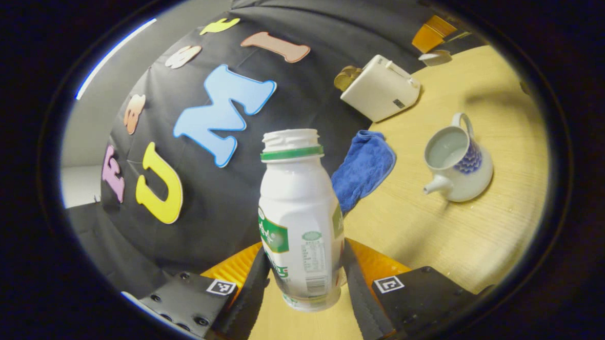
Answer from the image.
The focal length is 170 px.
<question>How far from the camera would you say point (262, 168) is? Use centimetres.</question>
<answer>53.6 centimetres, roughly.</answer>
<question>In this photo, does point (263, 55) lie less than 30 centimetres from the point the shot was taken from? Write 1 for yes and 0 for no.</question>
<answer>0</answer>
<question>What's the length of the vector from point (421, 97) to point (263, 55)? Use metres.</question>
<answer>Estimated: 0.611 metres.</answer>
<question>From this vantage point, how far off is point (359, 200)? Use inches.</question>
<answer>Its depth is about 14.2 inches.</answer>
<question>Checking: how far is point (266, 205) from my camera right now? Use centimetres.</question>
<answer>That's 9.0 centimetres.</answer>
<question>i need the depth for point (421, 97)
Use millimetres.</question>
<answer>That's 335 millimetres.</answer>
